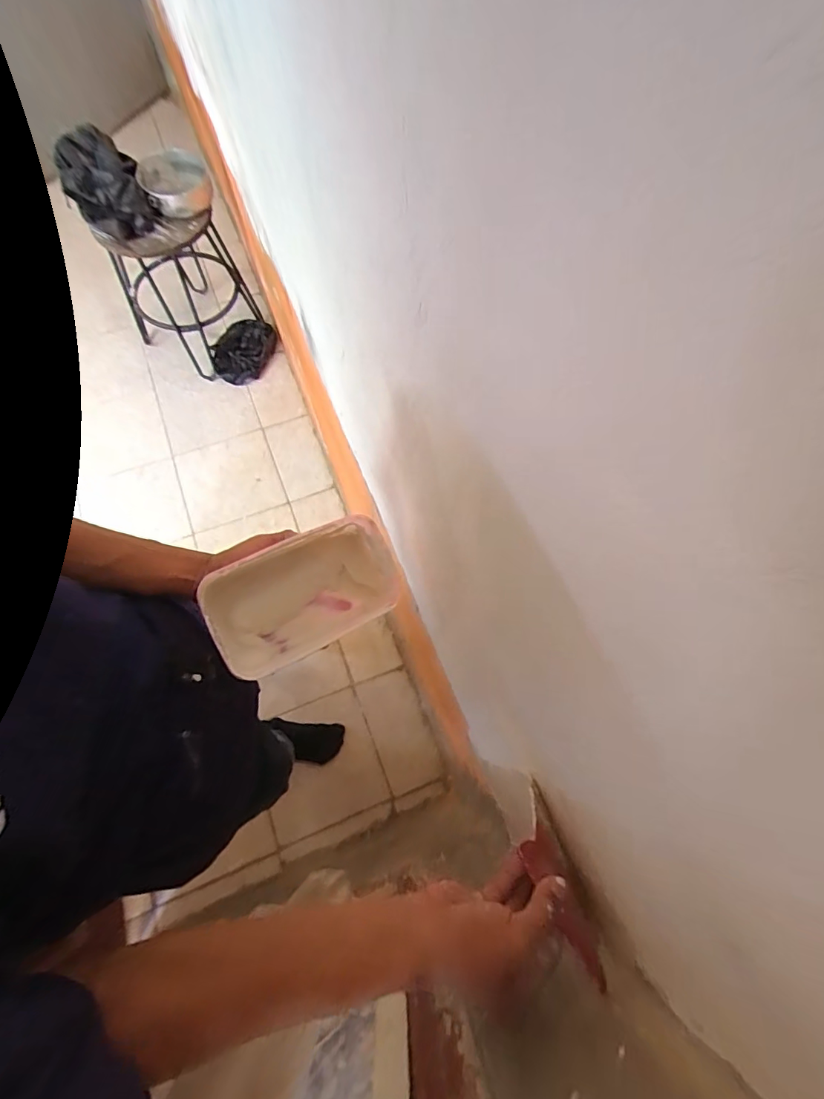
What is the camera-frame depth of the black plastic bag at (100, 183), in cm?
126.3
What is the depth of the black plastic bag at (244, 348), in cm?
175.0
